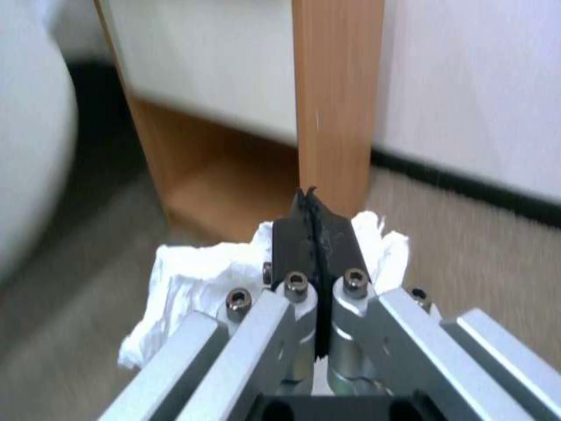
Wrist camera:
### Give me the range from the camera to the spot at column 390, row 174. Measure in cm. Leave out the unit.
75.6

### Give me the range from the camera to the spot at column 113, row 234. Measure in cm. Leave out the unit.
73.0

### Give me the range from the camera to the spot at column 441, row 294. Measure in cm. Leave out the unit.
54.6

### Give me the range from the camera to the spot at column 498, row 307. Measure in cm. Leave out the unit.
51.9

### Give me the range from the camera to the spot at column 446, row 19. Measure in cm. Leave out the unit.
53.9

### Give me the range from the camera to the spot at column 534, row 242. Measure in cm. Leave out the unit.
59.0

